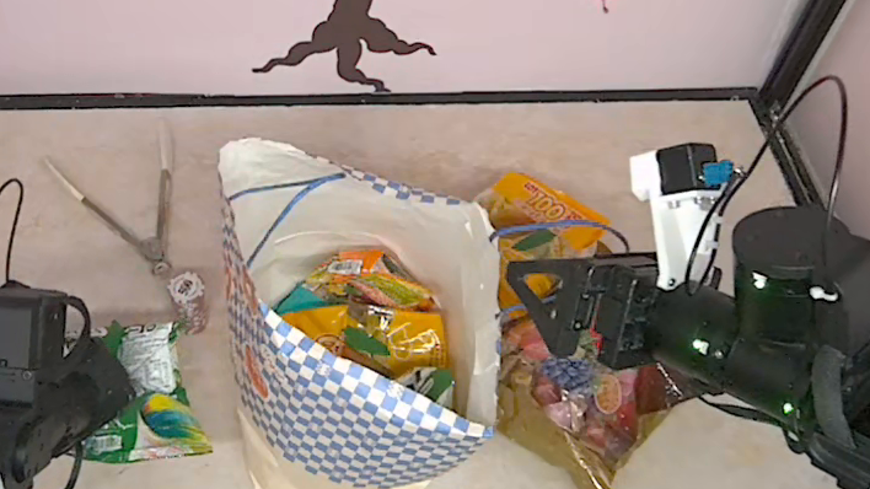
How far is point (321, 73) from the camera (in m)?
1.247
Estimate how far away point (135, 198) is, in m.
1.122
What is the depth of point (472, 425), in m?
0.699
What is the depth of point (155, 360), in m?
0.850
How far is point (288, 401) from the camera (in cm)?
76.5
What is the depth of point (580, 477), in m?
0.846
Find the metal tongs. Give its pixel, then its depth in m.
(159, 261), 1.057 m
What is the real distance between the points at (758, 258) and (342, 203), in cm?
48.3
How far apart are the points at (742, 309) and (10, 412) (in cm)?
46.1
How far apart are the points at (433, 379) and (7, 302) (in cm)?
38.4
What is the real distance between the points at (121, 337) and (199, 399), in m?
0.138
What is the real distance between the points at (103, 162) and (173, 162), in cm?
9.9
